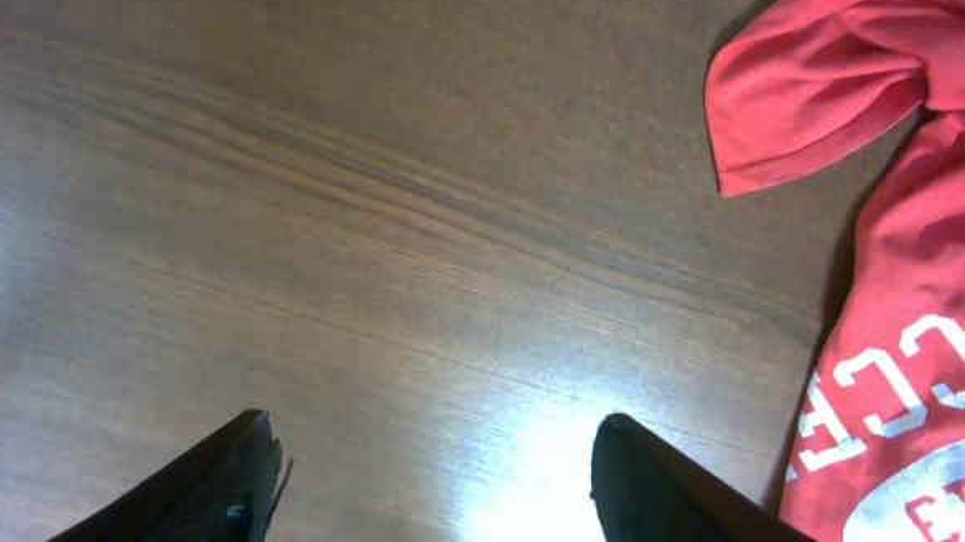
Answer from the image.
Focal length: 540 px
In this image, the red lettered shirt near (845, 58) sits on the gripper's right.
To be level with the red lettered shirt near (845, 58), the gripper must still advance 223 millimetres.
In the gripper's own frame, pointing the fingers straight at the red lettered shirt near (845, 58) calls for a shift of 215 millimetres to the right and 45 millimetres up.
